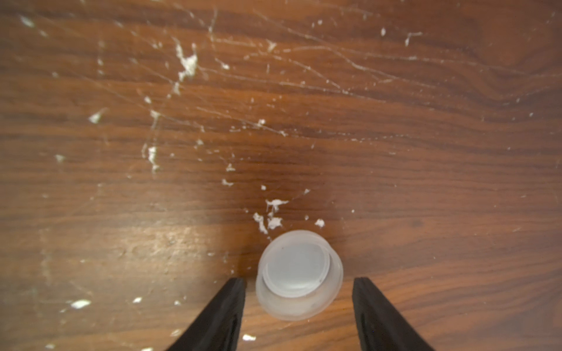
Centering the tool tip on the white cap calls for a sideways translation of 0.004 meters to the right.
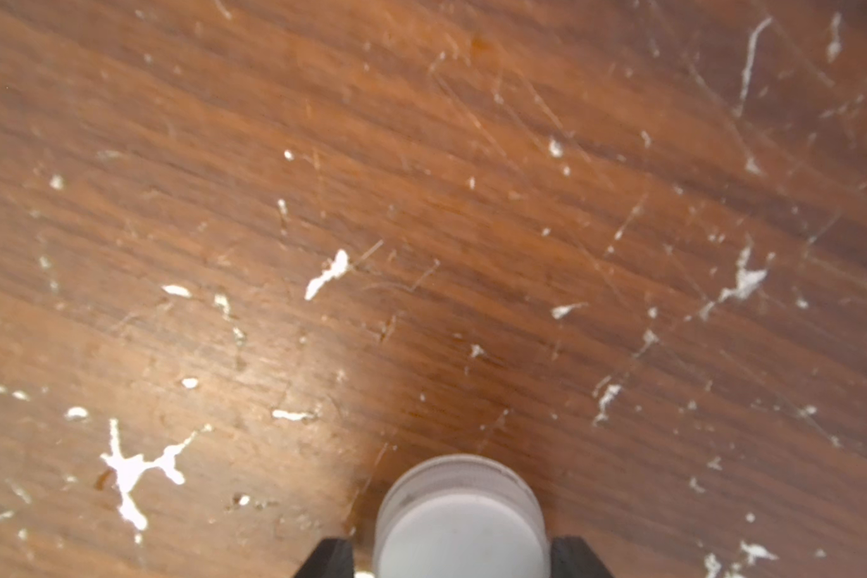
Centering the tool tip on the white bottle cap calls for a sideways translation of 0.005 meters to the right.
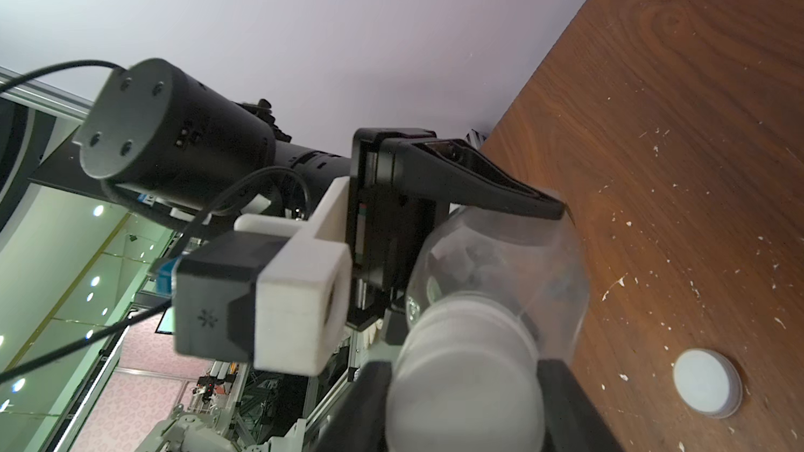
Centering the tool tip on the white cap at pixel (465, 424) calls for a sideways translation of 0.003 meters to the right.
